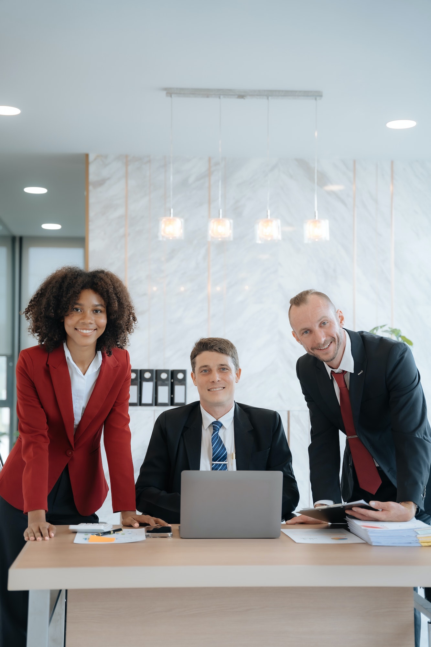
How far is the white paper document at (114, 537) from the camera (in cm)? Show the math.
Edge pixels: (74, 539), (145, 534)
True size ≈ 22.3 cm
Size in pixels = √((145 - 74)² + (539 - 534)²) = 71 px
Focal length ≈ 610 px
Distance from the camera = focal length × true size / size in pixels = 610 × 22.3 / 71 = 191.6 cm
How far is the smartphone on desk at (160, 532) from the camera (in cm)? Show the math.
Edge pixels: (145, 531), (171, 531)
True size ≈ 8.6 cm
Size in pixels = 171 - 145 = 26 px
Distance from the camera = focal length × true size / size in pixels = 610 × 8.6 / 26 = 201.8 cm
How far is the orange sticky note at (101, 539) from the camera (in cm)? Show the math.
Edge pixels: (88, 538), (115, 538)
True size ≈ 8.3 cm
Size in pixels = 115 - 88 = 27 px
Distance from the camera = focal length × true size / size in pixels = 610 × 8.3 / 27 = 187.5 cm
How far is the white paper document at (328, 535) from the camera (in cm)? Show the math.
Edge pixels: (281, 529), (364, 542)
True size ≈ 27.3 cm
Size in pixels = √((364 - 281)² + (542 - 529)²) = 84 px
Distance from the camera = focal length × true size / size in pixels = 610 × 27.3 / 84 = 198.2 cm
